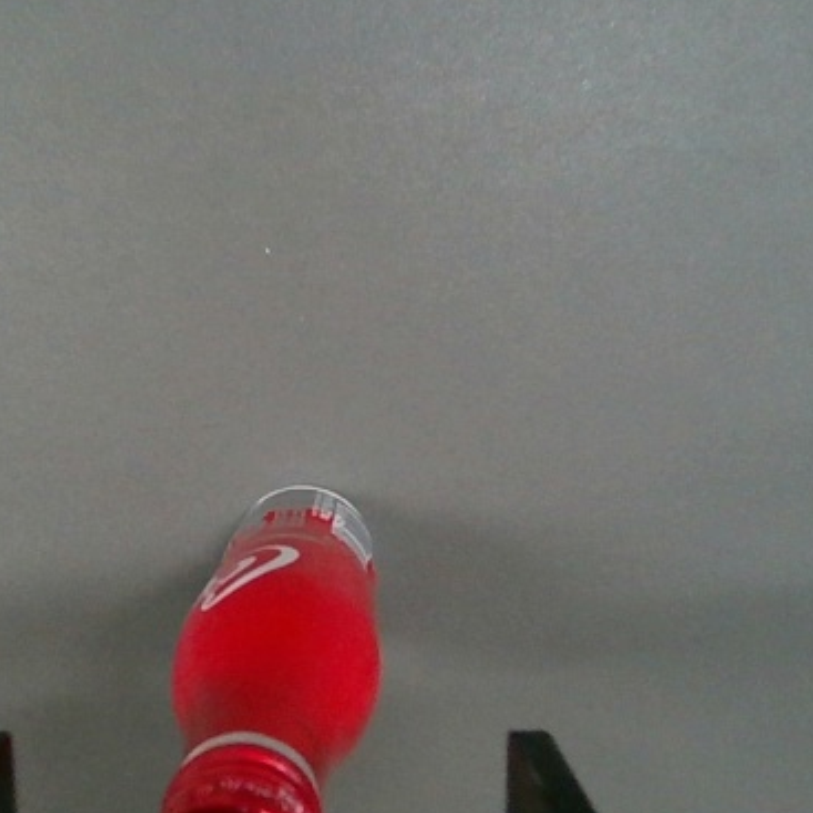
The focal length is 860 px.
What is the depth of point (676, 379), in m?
0.30
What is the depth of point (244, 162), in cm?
29.1
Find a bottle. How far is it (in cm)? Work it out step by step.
Pixel: (278, 647)
Edge pixels: (172, 680), (355, 741)
Span in pixels = sqrt((355 - 172)**2 + (741 - 680)**2) = 193 px
Real span ~ 4.1 cm
Distance from the camera = focal length * real span / span in pixels = 860 * 4.1 / 193 = 18.3 cm
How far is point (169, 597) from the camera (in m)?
0.32
